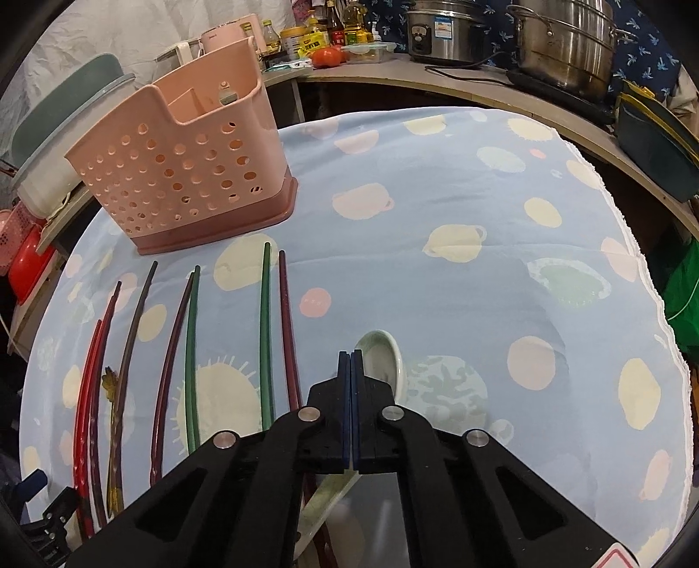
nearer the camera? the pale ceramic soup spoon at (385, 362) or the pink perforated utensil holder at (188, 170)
the pale ceramic soup spoon
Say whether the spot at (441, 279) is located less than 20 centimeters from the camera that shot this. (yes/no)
yes
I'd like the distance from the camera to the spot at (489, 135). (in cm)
around 23.1 centimeters
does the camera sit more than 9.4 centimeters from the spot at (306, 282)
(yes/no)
yes
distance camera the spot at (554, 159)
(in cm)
around 19.8 centimeters
